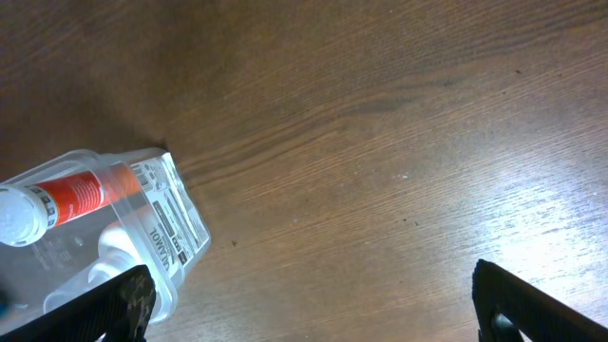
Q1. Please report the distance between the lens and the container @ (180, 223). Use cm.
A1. Approx. 26.7 cm

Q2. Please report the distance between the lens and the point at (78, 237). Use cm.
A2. Approx. 33.5 cm

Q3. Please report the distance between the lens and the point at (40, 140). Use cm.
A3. Approx. 31.5 cm

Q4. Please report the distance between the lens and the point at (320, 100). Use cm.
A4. Approx. 26.8 cm

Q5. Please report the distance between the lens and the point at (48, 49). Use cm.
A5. Approx. 29.3 cm

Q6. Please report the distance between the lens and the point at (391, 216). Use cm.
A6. Approx. 28.2 cm

